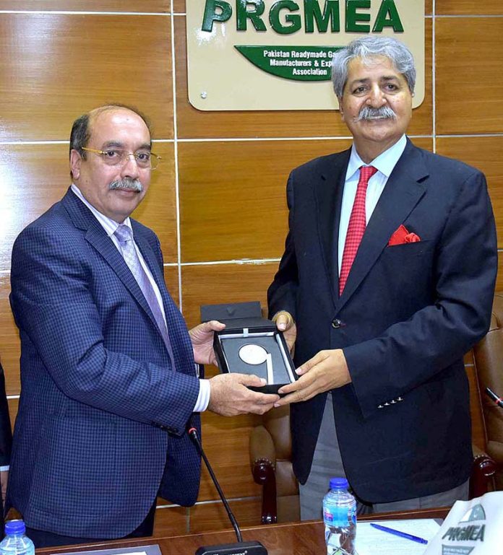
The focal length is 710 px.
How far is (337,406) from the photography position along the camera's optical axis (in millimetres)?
2086

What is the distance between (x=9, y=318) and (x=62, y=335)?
158cm

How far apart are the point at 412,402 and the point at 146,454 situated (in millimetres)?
771

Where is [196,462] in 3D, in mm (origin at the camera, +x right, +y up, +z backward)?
(-171, -575, -2207)

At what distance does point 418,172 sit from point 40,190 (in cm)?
190

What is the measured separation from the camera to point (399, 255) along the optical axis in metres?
2.03

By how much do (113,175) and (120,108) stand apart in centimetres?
23

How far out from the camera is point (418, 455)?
205 centimetres

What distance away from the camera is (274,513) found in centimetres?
300

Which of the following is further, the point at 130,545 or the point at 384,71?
the point at 384,71

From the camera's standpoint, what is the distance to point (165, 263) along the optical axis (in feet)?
11.3

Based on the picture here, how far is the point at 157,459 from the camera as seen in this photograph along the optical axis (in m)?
2.02

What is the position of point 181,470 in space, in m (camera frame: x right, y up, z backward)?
(-0.21, -0.60, -2.19)

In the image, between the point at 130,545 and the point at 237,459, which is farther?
the point at 237,459

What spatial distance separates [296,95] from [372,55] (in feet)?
4.32

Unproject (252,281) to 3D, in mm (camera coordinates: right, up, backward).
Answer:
(5, -18, -3512)

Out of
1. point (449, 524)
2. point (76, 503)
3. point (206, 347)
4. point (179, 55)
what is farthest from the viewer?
point (179, 55)

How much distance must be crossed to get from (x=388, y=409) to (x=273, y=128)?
181 centimetres

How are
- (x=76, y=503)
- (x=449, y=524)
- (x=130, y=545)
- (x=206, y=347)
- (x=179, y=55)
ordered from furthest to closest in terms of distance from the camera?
(x=179, y=55) → (x=206, y=347) → (x=76, y=503) → (x=130, y=545) → (x=449, y=524)

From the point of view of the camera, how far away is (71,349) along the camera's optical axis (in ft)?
6.08

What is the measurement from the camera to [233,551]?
1.45 m

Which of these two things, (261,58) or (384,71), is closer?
(384,71)

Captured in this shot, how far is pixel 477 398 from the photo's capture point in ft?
12.2
